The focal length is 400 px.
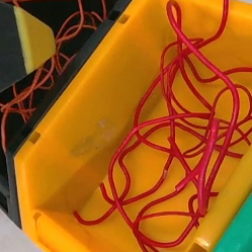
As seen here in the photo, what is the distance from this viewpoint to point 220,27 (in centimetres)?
22.5

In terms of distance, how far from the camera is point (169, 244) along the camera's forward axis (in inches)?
9.09

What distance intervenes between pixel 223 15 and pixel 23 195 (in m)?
0.15

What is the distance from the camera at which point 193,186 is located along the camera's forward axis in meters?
0.26

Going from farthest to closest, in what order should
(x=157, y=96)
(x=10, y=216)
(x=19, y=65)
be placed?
1. (x=157, y=96)
2. (x=10, y=216)
3. (x=19, y=65)

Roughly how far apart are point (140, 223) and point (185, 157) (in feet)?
0.17

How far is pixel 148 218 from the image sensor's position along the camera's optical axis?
0.26m

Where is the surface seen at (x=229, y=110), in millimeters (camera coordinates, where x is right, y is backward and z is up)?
(68, -265, 10)

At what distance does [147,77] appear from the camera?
0.27 m

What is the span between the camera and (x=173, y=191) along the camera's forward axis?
0.26 meters

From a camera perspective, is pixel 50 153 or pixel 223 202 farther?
pixel 50 153

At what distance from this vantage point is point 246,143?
25.5 cm

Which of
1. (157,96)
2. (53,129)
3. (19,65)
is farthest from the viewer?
(157,96)

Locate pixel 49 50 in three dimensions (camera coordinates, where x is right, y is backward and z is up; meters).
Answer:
(-0.043, -0.223, 0.042)

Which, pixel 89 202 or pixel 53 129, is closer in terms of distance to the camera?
pixel 53 129

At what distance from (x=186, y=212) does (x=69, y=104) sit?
9.9 cm

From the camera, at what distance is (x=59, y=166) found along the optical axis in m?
0.24

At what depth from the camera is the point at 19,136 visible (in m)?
0.23

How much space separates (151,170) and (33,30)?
4.88 inches

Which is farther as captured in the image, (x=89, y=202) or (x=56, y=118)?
(x=89, y=202)

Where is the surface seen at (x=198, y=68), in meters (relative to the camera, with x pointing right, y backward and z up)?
(0.051, -0.284, 0.040)

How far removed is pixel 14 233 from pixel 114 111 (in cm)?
12.7

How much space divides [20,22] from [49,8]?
12.2cm
